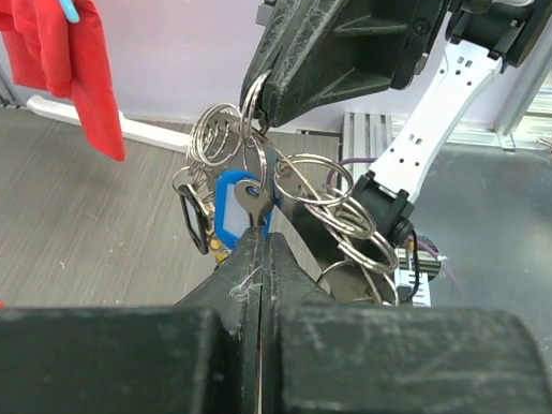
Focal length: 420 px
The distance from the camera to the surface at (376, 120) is 80.2 cm.
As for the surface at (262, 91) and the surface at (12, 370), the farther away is the surface at (262, 91).
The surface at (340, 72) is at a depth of 15.7 cm.
